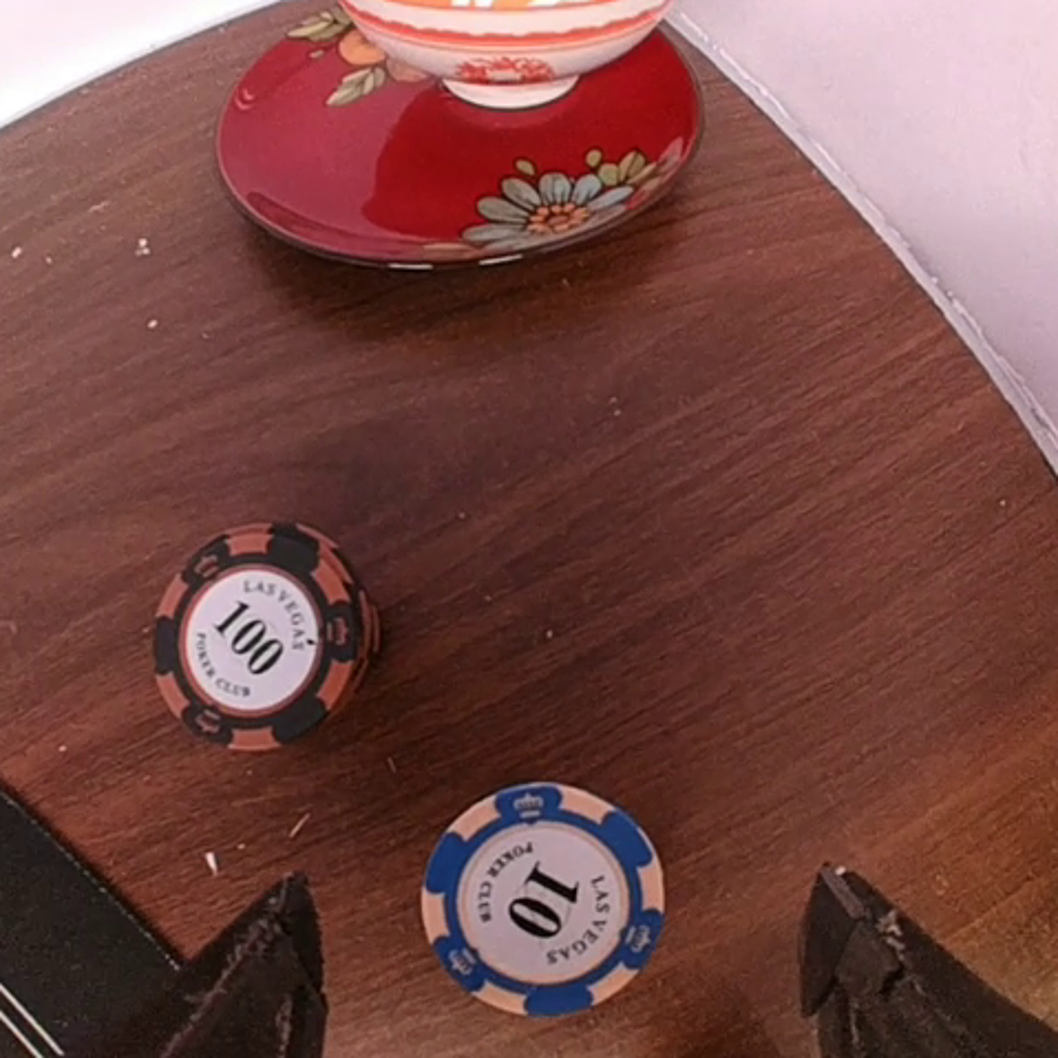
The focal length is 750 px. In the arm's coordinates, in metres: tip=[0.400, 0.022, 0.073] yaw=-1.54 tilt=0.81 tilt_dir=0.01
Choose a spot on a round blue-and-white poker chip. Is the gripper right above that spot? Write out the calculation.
Round blue-and-white poker chip: pixel (542, 886)
Going straight down, the gripper lands at: (566, 907)
Error right in the picture ~ -0.004 m
Error up in the picture ~ 0.003 m
Picture right, in the arm's axes = (cos(yaw), sin(yaw)) = (cos(-1.54), sin(-1.54)) = (0.031, -1.000)
Picture up, in the arm's axes = (-sin(yaw), cos(yaw)) = (1.000, 0.031)
Move = error right * picture right + error up * picture up = -0.004 * (0.031, -1.000) + 0.003 * (1.000, 0.031) = (0.003, 0.004) m
Target = tip + move = (0.400, 0.022) + (0.003, 0.004) = (0.403, 0.026) m
Distance to move = sqrt(0.003**2 + 0.004**2) = 0.005 m
Lined up (within 0.02 m)? 0.005 < 0.02, so yes
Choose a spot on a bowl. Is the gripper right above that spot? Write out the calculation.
Bowl: pixel (498, 51)
Going straight down, the gripper lands at: (566, 907)
Error right in the picture ~ -0.015 m
Error up in the picture ~ 0.197 m
Picture right, in the arm's axes = (cos(yaw), sin(yaw)) = (cos(-1.54), sin(-1.54)) = (0.031, -1.000)
Picture up, in the arm's axes = (-sin(yaw), cos(yaw)) = (1.000, 0.031)
Move = error right * picture right + error up * picture up = -0.015 * (0.031, -1.000) + 0.197 * (1.000, 0.031) = (0.197, 0.021) m
Target = tip + move = (0.400, 0.022) + (0.197, 0.021) = (0.597, 0.043) m
Distance to move = sqrt(0.197**2 + 0.021**2) = 0.198 m
Lined up (within 0.02 m)? 0.198 >= 0.02, so no
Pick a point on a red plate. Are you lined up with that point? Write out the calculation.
Red plate: pixel (347, 151)
Going straight down, the gripper lands at: (566, 907)
Error right in the picture ~ -0.066 m
Error up in the picture ~ 0.208 m
Picture right, in the arm's axes = (cos(yaw), sin(yaw)) = (cos(-1.54), sin(-1.54)) = (0.031, -1.000)
Picture up, in the arm's axes = (-sin(yaw), cos(yaw)) = (1.000, 0.031)
Move = error right * picture right + error up * picture up = -0.066 * (0.031, -1.000) + 0.208 * (1.000, 0.031) = (0.206, 0.072) m
Target = tip + move = (0.400, 0.022) + (0.206, 0.072) = (0.606, 0.094) m
Distance to move = sqrt(0.206**2 + 0.072**2) = 0.218 m
Lined up (within 0.02 m)? 0.218 >= 0.02, so no
